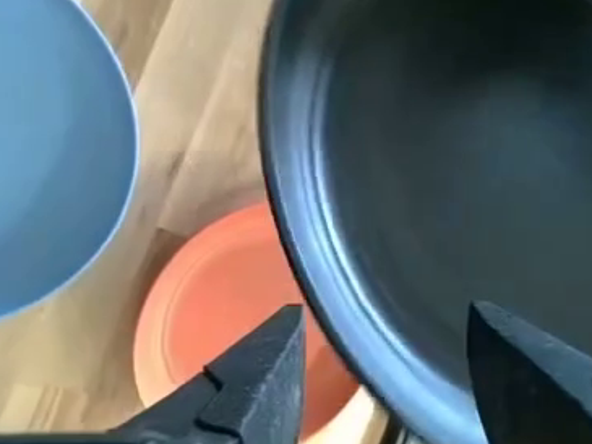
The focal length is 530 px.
Q1. Project the fingertip-to-orange plate at (226, 320) vector onto the approach axis: how long is it? Roughly is fine. Don't use digits.
A1. two hundred forty millimetres

Q2. Is the orange plate at (226, 320) sitting left or right of the fingertips?
A2. left

